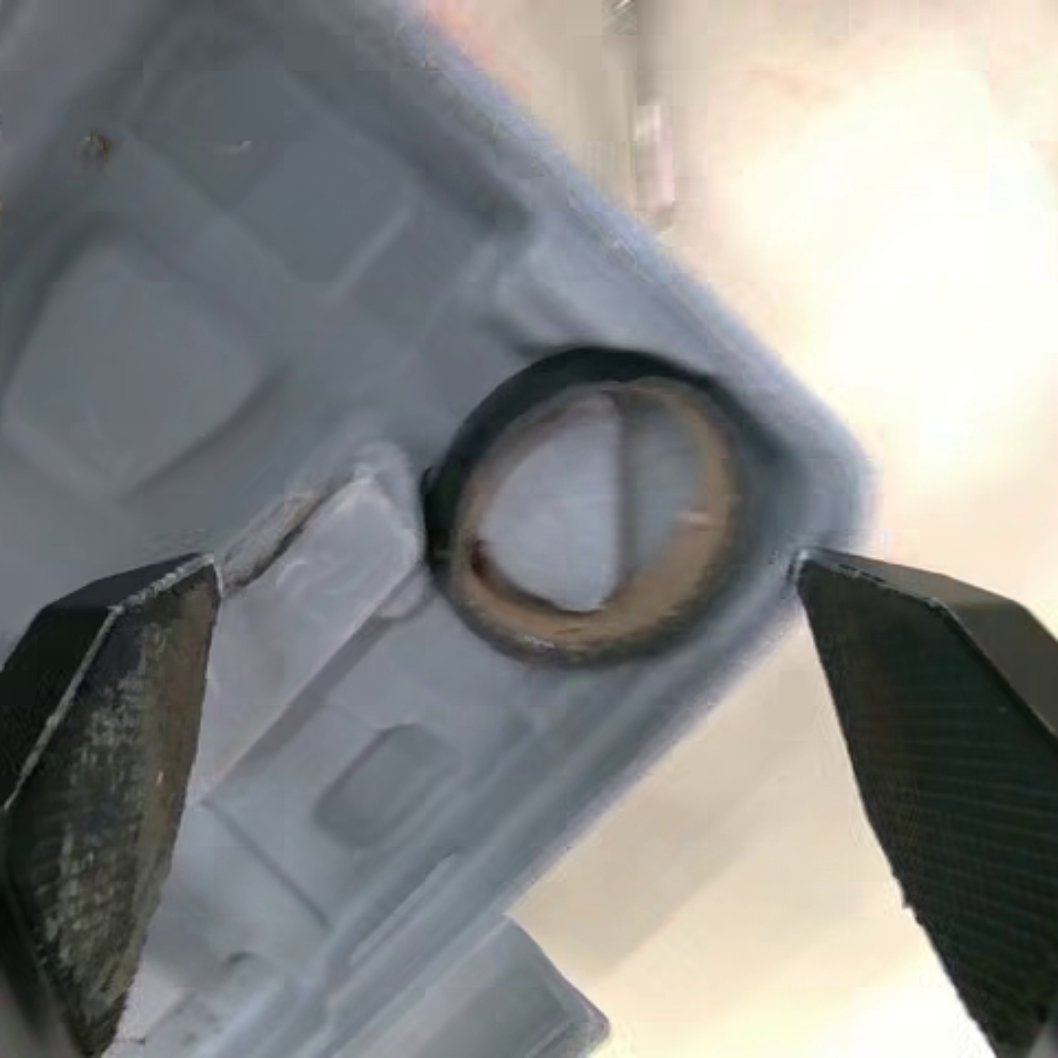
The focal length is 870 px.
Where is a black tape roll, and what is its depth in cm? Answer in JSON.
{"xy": [673, 589], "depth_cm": 12.1}
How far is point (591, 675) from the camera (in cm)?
12.7
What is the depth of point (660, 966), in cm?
16.4
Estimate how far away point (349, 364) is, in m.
0.111
